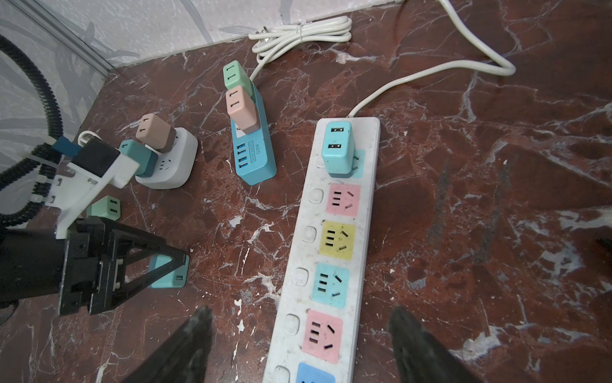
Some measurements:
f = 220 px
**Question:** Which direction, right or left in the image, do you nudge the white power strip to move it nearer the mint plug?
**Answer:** left

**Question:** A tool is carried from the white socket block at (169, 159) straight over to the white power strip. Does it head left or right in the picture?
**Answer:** right

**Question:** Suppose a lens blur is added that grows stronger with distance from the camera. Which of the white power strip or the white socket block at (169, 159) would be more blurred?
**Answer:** the white socket block

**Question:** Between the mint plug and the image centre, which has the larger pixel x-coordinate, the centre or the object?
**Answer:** the centre

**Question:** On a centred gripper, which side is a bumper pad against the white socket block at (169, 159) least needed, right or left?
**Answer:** right

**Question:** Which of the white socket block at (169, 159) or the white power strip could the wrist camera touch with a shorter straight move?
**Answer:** the white power strip

